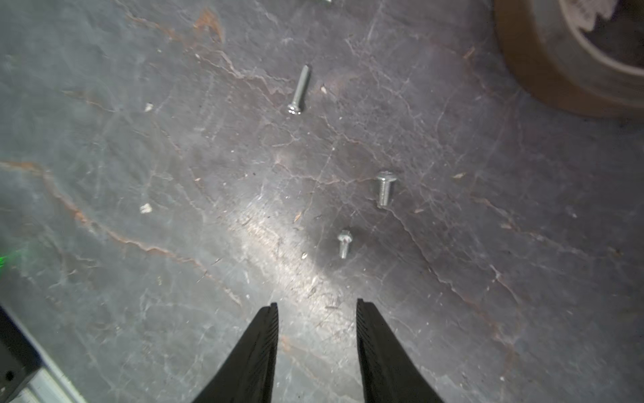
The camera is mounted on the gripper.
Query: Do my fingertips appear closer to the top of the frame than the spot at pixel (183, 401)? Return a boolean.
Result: True.
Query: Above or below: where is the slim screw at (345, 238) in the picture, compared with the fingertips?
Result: Above.
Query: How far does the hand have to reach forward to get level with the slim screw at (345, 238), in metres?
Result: Approximately 0.04 metres.
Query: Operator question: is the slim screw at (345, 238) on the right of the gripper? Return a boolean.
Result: true
